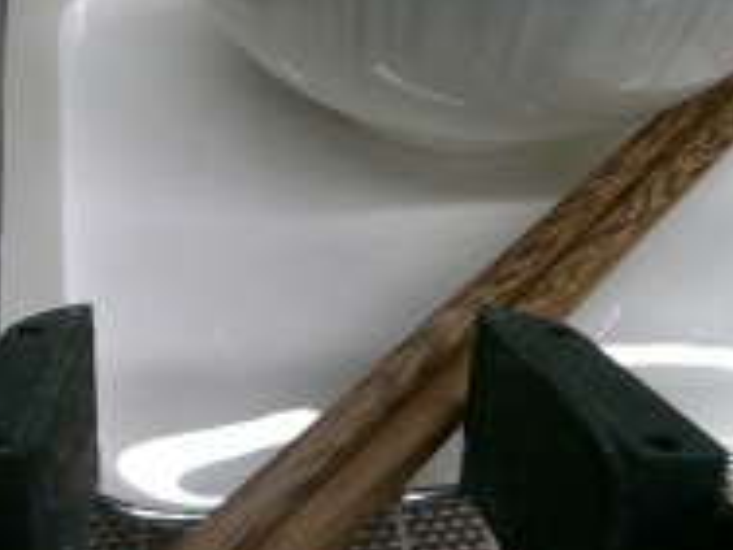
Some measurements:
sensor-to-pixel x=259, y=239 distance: 5.9 inches.
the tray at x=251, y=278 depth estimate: 5.8 inches.
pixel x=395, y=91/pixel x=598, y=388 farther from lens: Pixel x=395, y=91.
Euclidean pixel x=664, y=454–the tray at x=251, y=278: 3.4 inches.
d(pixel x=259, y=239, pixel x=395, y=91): 1.6 inches.
